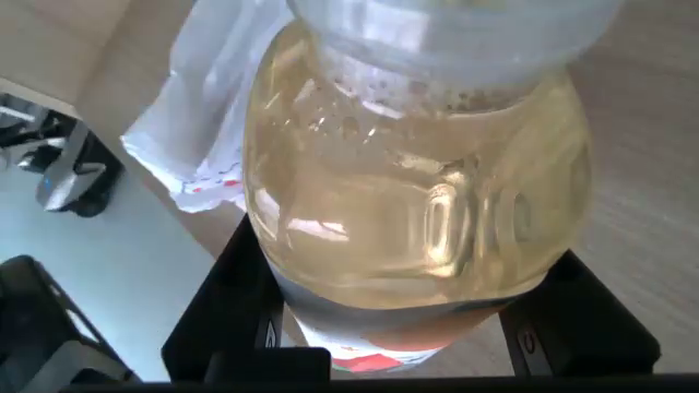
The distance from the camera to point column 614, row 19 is 30.3 cm.
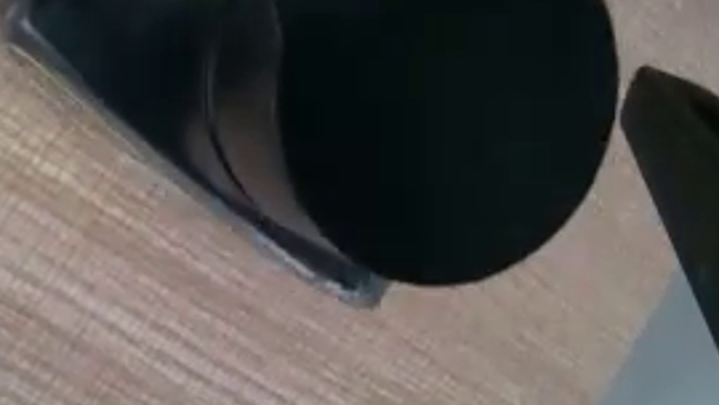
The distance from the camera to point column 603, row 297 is 28.2 cm.
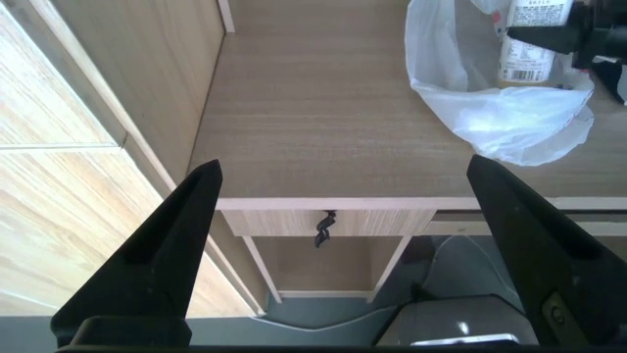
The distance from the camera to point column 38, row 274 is 56.5 cm.
